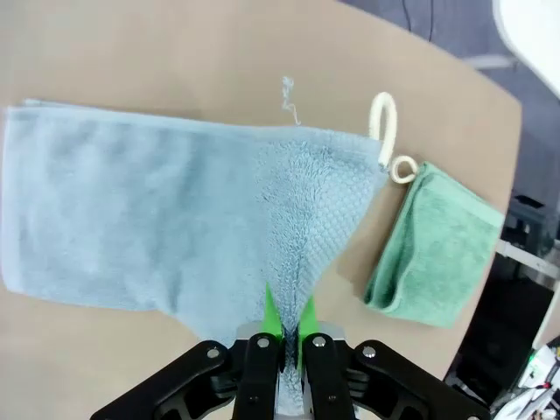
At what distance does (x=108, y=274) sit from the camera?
0.808ft

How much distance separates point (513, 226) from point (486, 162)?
133.2 centimetres

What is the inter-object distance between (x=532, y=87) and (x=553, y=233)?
2.967ft

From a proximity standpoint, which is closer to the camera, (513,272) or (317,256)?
(317,256)

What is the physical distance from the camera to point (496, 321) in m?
1.091

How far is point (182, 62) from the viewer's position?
0.221 m

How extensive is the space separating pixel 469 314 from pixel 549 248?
140.2 cm

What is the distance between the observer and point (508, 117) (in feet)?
1.134

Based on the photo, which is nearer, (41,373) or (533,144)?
(41,373)

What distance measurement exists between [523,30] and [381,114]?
346 mm

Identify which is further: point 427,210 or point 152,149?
point 427,210

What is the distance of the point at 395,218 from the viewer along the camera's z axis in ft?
1.046

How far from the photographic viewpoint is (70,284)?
0.778 ft

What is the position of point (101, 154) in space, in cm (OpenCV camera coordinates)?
(-14.2, -4.7, 22.0)

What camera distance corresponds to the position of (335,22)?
0.809ft

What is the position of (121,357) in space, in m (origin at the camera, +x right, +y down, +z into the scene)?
(-0.161, 0.144, 0.270)

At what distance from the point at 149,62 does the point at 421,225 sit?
0.967 ft

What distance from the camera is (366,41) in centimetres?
26.0

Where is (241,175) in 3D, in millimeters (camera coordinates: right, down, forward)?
(-32, -32, 255)

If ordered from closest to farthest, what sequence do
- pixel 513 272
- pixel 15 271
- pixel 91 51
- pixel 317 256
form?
pixel 317 256 < pixel 91 51 < pixel 15 271 < pixel 513 272

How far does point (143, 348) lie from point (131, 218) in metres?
0.135

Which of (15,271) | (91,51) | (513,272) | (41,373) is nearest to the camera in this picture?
(91,51)

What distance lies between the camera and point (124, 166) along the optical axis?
22.9 cm
